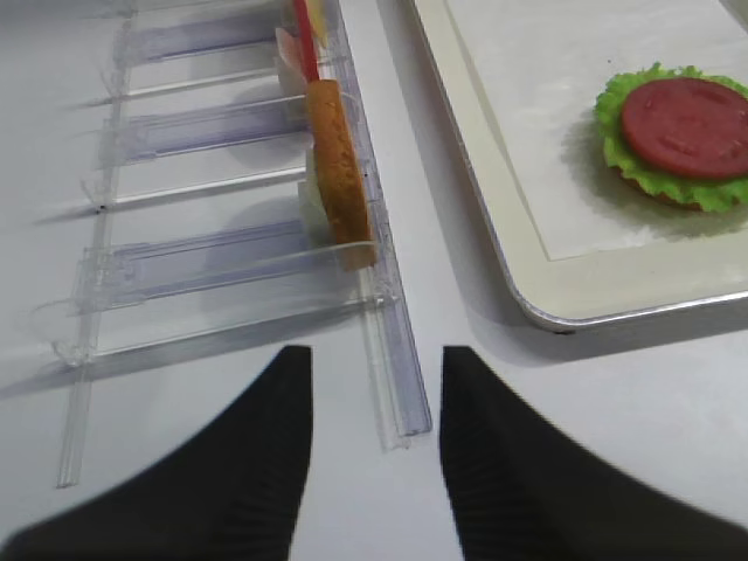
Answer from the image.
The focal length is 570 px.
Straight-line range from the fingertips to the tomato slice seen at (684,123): 30 centimeters.
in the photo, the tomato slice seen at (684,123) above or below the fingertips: Above.
